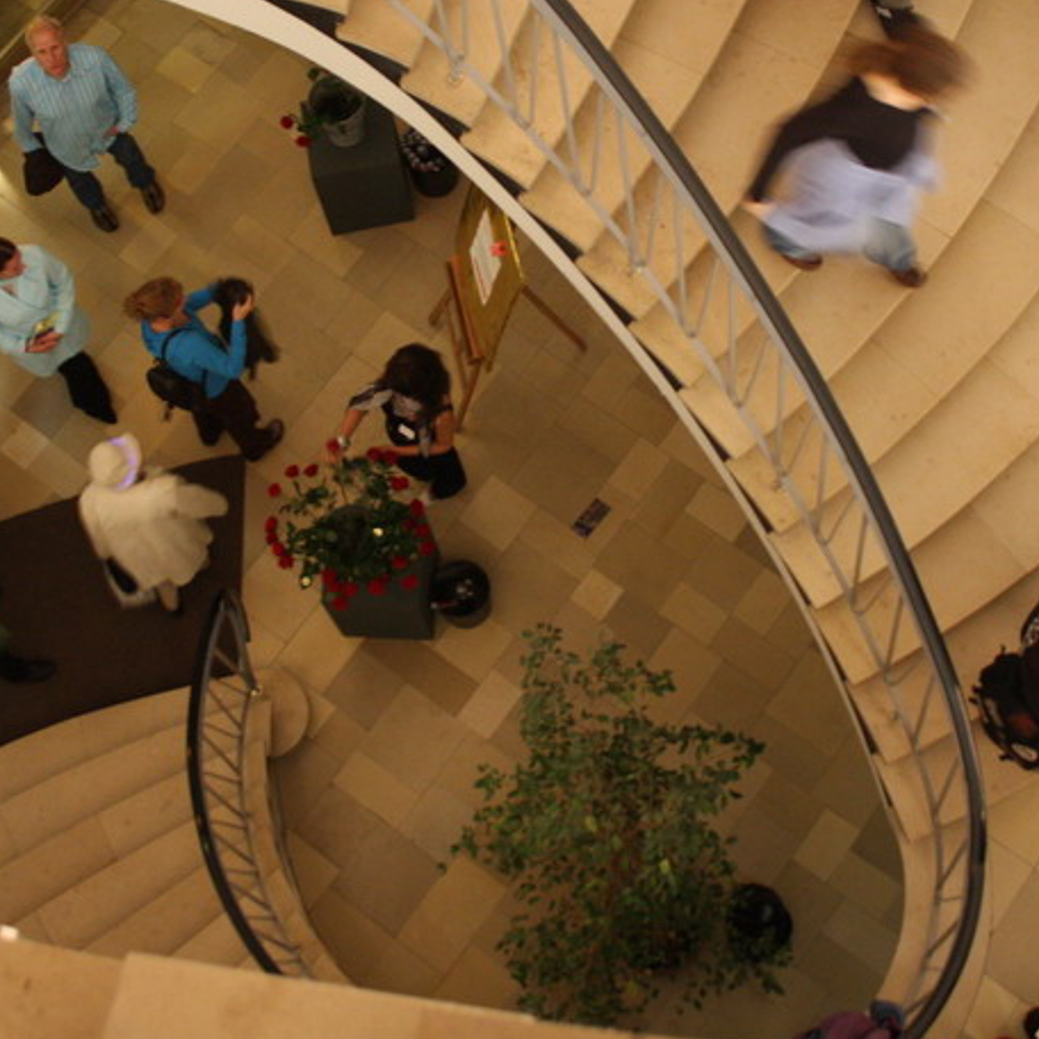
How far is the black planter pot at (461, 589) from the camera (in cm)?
756.2
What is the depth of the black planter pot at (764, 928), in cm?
667.6
